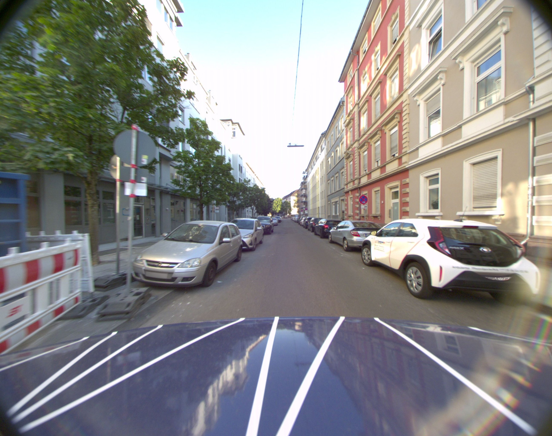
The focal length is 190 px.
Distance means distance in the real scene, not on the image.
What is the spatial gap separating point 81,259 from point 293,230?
787 inches

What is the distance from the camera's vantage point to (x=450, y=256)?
330 centimetres

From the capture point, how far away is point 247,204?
31.6 metres

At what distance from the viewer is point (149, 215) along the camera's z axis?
52.9ft

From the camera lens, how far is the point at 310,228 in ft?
66.4

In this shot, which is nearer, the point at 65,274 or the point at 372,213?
the point at 65,274

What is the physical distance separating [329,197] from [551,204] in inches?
1021

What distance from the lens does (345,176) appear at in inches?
860

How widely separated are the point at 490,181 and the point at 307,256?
6.90 meters

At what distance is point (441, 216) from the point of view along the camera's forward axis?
8511 millimetres

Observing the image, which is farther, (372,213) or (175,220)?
(175,220)

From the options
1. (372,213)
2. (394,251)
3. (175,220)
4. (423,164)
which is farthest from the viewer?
(175,220)

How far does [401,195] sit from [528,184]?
6053 mm

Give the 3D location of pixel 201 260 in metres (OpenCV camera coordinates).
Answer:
(-1.67, 0.89, 4.27)

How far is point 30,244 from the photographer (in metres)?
3.26

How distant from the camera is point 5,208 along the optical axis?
279 cm

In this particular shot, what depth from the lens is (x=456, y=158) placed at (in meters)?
7.85

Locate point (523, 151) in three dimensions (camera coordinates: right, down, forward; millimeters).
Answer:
(7154, -1989, 5622)

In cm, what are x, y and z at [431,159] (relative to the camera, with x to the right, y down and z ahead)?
(709, -277, 888)

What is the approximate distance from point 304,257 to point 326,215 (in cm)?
2612

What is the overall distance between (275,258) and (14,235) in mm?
6317

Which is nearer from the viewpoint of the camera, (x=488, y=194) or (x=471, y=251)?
(x=471, y=251)

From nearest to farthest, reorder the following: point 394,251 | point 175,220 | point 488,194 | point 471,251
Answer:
point 471,251, point 394,251, point 488,194, point 175,220
